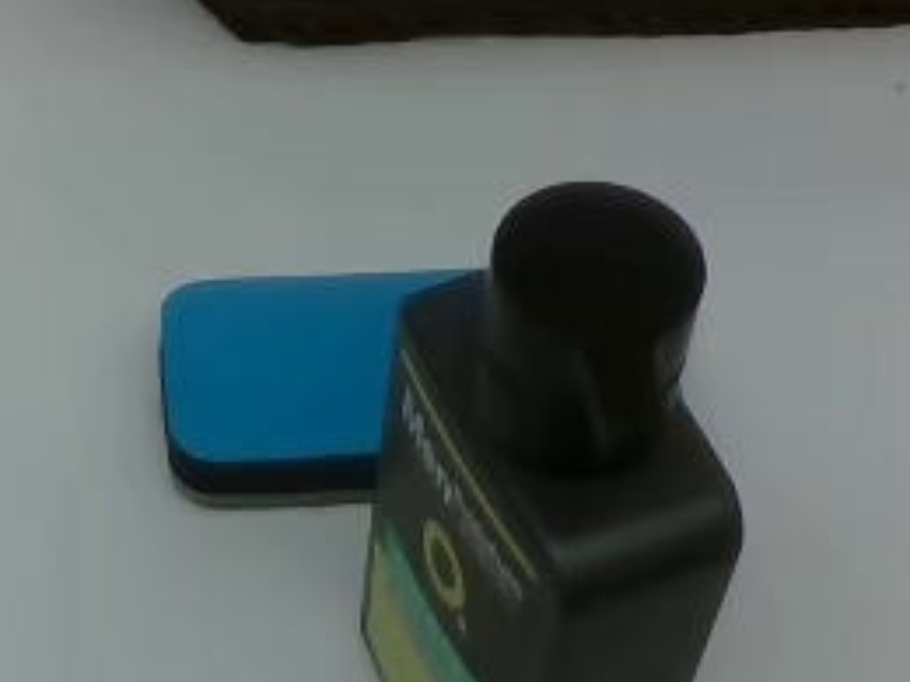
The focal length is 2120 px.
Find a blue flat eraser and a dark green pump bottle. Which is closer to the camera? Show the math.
Blue flat eraser: pixel (271, 372), depth ≈ 44.6 cm
Dark green pump bottle: pixel (551, 571), depth ≈ 32.3 cm
Depths: 32.3 < 44.6
Closer: dark green pump bottle
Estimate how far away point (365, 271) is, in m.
0.49
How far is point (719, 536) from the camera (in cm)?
32.8
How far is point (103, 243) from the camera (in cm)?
48.6
